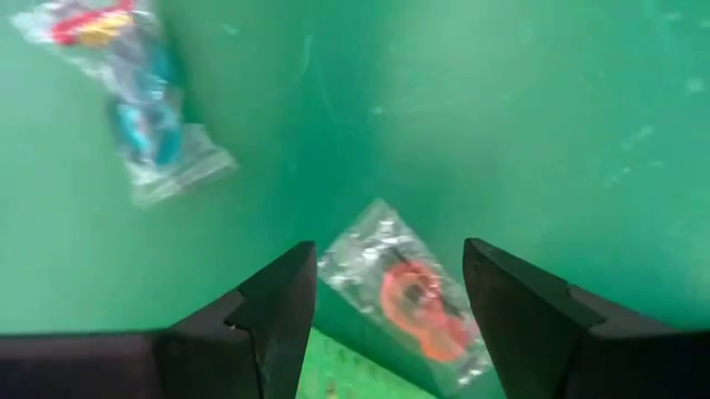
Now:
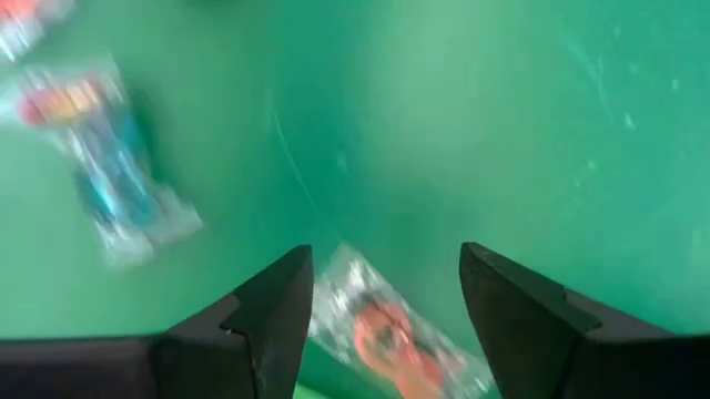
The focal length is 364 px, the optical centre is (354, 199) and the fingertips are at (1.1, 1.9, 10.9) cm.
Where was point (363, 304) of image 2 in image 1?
[392, 260]
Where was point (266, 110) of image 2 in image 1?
[304, 53]
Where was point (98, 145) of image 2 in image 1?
[127, 72]
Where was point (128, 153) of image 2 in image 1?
[158, 85]
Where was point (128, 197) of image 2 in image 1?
[157, 132]
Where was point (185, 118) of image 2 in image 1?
[219, 53]
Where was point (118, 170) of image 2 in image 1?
[147, 102]
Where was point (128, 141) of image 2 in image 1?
[159, 72]
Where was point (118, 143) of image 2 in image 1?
[148, 73]
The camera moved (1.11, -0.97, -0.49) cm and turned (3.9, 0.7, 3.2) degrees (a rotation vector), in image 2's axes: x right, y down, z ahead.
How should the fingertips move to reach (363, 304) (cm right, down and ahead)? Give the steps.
In image 1: (392, 260)
Lens distortion: small
With the camera's turn undone = (392, 260) rotated by (-3.9, -0.7, -3.2) degrees = (392, 284)
Parallax in x = 392 - 363 = 29 px
Pixels from centre = 392 - 354 = 38 px
Depth = (focal length · move right - pixels from centre · move ahead) / parallax = (364 · 1.11 - 38 · (-0.49)) / 29 = (404.04 - (-18.62)) / 29 = 422.66 / 29 = 14.6 cm
Right of the camera = (x - centre x) · depth / focal length = (363 - 354) · 14.6 / 364 = 0.4 cm
Down from the camera = (y - centre y) · depth / focal length = (304 - 199) · 14.6 / 364 = 4.2 cm
From the fingertips = (right, down, depth) - fingertips = (0.4, 4.2, 14.6) - (1.1, 1.9, 10.9) = (-0.7, 2.3, 3.7) cm
Would the fingertips close on that exact spot? no
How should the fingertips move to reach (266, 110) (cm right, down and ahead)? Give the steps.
In image 1: (304, 53)
Lens distortion: small
With the camera's turn undone = (304, 53) rotated by (-3.9, -0.7, -3.2) degrees = (294, 84)
Parallax in x = 294 - 266 = 28 px
Pixels from centre = 294 - 354 = -60 px
Depth = (focal length · move right - pixels from centre · move ahead) / parallax = (364 · 1.11 - (-60) · (-0.49)) / 28 = (404.04 - 29.4) / 28 = 374.64 / 28 = 13.4 cm
Right of the camera = (x - centre x) · depth / focal length = (266 - 354) · 13.4 / 364 = -3.2 cm
Down from the camera = (y - centre y) · depth / focal length = (110 - 199) · 13.4 / 364 = -3.3 cm
From the fingertips = (right, down, depth) - fingertips = (-3.2, -3.3, 13.4) - (1.1, 1.9, 10.9) = (-4.3, -5.2, 2.5) cm
Would the fingertips close on that exact spot? no
